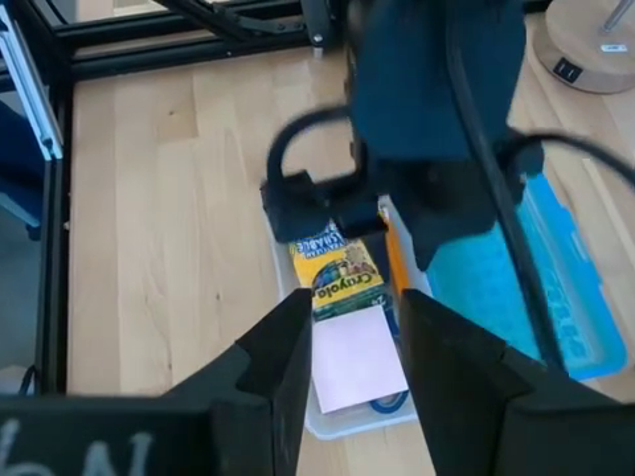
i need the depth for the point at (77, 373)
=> around 38.7 centimetres
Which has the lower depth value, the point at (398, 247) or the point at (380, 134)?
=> the point at (380, 134)
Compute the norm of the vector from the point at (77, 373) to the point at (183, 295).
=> around 11.6 centimetres
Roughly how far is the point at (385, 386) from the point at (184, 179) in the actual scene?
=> around 29.3 centimetres
